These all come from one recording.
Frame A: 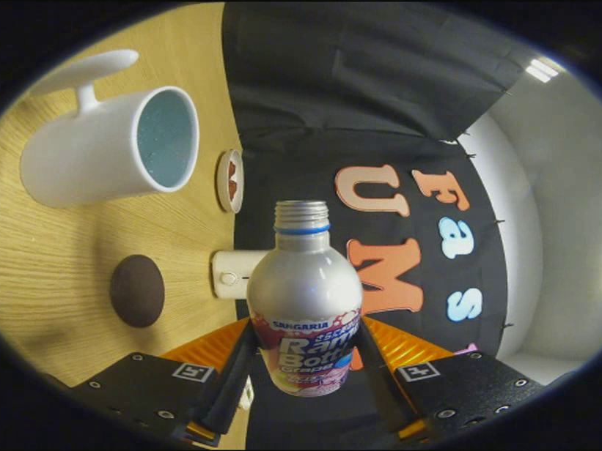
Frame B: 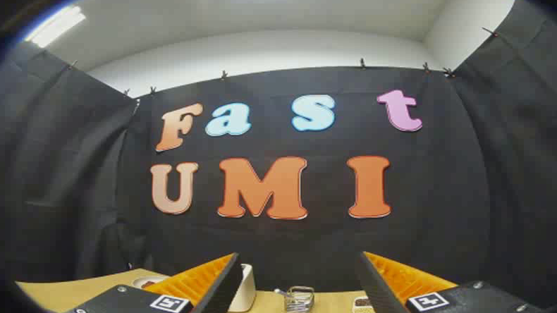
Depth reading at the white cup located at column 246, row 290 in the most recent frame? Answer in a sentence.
The distance from the camera to the white cup located at column 246, row 290 in the most recent frame comes out to 649 mm.
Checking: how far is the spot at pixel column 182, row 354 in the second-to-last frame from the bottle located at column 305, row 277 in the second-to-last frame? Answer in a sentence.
Between the spot at pixel column 182, row 354 in the second-to-last frame and the bottle located at column 305, row 277 in the second-to-last frame, the distance is 74 mm.
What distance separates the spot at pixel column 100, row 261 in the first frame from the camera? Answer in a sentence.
The spot at pixel column 100, row 261 in the first frame has a depth from the camera of 140 mm.
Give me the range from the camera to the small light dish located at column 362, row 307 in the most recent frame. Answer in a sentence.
The small light dish located at column 362, row 307 in the most recent frame lies at roughly 593 mm from the camera.
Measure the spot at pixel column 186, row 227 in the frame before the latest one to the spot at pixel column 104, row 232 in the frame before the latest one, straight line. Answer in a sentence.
The straight-line distance between the spot at pixel column 186, row 227 in the frame before the latest one and the spot at pixel column 104, row 232 in the frame before the latest one is 199 mm.
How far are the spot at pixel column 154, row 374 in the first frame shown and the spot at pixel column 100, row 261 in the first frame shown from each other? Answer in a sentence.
Going straight from the spot at pixel column 154, row 374 in the first frame shown to the spot at pixel column 100, row 261 in the first frame shown covers 136 mm.
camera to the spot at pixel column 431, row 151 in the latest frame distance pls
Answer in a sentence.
The spot at pixel column 431, row 151 in the latest frame is at a depth of 888 mm.
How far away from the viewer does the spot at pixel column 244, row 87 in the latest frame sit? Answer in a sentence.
The spot at pixel column 244, row 87 in the latest frame appears at a camera distance of 1167 mm.
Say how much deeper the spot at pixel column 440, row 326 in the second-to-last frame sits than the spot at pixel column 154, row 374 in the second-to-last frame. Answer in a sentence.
The depth of the spot at pixel column 440, row 326 in the second-to-last frame minus the depth of the spot at pixel column 154, row 374 in the second-to-last frame comes out to 666 mm.
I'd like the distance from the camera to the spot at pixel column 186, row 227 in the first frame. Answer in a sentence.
The spot at pixel column 186, row 227 in the first frame is at a depth of 348 mm.
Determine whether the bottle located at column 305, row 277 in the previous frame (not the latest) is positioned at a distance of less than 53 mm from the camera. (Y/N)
N
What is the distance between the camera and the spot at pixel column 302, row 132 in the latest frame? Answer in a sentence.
From where the picture was taken, the spot at pixel column 302, row 132 in the latest frame is about 1015 mm away.
